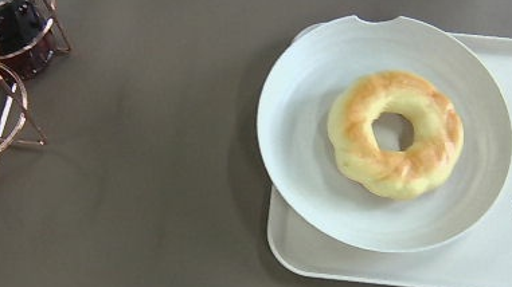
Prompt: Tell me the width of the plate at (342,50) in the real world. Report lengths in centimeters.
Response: 19.9 centimeters

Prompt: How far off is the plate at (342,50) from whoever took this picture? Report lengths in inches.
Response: 20.4 inches

